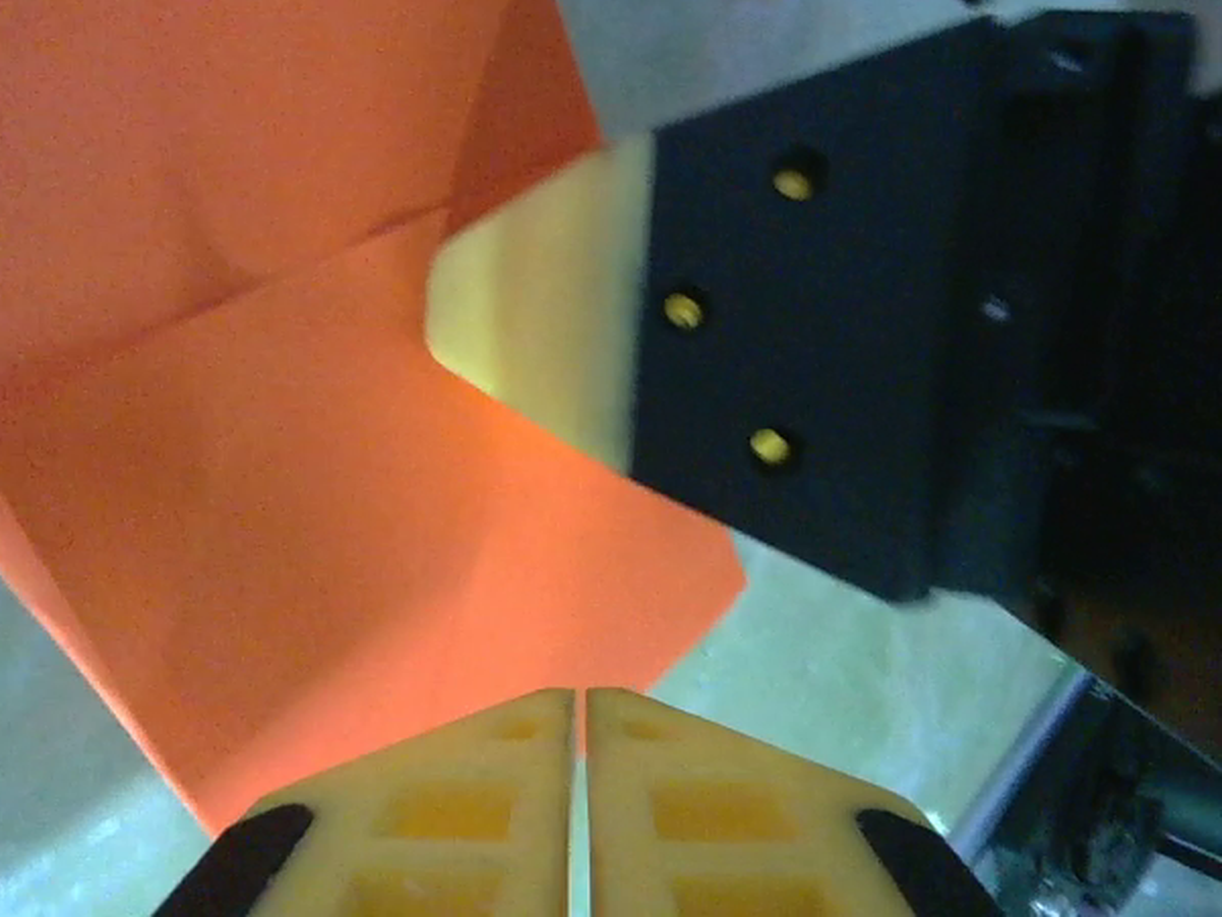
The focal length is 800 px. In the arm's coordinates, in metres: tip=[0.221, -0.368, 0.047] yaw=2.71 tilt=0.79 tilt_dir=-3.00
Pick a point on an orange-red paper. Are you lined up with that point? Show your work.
Orange-red paper: pixel (202, 153)
Spot straight below the gripper: (447, 609)
Offset right in the picture ≈ -0.032 m
Offset up in the picture ≈ 0.061 m
Picture right, in the arm's axes = (cos(yaw), sin(yaw)) = (cos(2.71), sin(2.71)) = (-0.908, 0.418)
Picture up, in the arm's axes = (-sin(yaw), cos(yaw)) = (-0.418, -0.908)
Move = offset right × picture right + offset up × picture up = -0.032 × (-0.908, 0.418) + 0.061 × (-0.418, -0.908) = (0.004, -0.069) m
Target = tip + move = (0.221, -0.368) + (0.004, -0.069) = (0.225, -0.437) m
Distance to move = √(0.004² + (-0.069)²) = 0.069 m
Lined up (within 0.02 m)? 0.069 ≥ 0.02, so no
